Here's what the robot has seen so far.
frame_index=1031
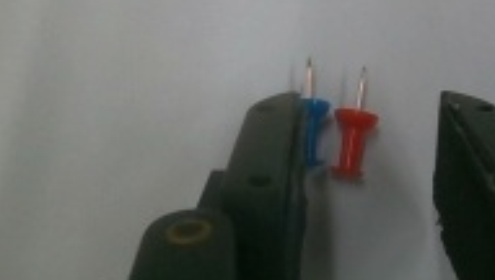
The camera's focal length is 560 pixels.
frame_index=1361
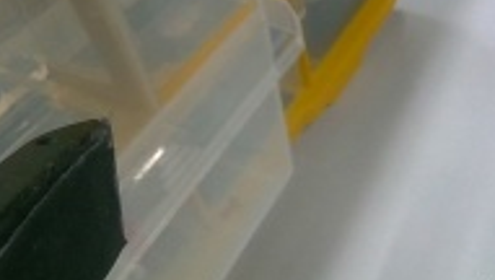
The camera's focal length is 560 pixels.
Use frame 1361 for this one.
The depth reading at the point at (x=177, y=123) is 141 mm.
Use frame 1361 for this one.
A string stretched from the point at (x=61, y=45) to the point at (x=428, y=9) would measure 344 mm.
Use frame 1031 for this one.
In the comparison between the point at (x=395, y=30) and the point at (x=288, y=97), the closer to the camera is the point at (x=288, y=97).
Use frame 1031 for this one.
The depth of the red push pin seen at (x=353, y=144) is 112 mm.
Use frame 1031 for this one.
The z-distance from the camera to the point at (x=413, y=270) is 109 mm.
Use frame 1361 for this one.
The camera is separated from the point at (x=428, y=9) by 449 mm.
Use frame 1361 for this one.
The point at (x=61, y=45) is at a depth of 190 mm.
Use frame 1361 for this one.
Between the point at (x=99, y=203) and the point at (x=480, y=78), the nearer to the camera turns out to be the point at (x=99, y=203).
